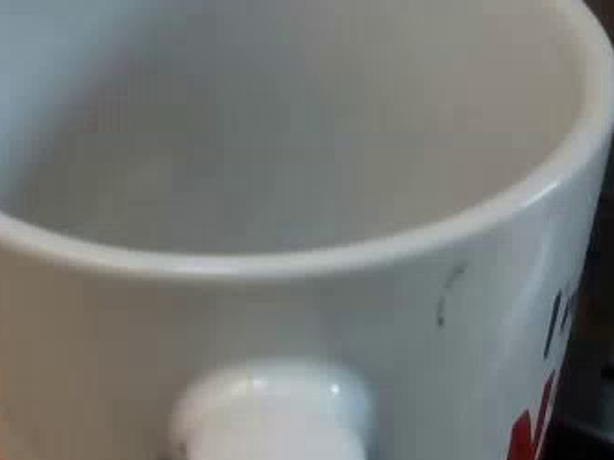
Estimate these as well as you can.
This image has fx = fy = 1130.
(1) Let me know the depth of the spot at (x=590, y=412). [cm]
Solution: about 22.4 cm
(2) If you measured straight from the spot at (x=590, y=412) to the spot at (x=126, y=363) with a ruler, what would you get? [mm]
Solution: about 137 mm
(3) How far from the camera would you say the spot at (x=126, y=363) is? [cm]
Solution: about 11.1 cm
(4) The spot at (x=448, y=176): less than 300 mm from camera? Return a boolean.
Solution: true
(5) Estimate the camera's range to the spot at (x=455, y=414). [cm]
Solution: about 12.6 cm
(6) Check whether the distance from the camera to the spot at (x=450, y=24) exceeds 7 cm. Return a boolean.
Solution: true
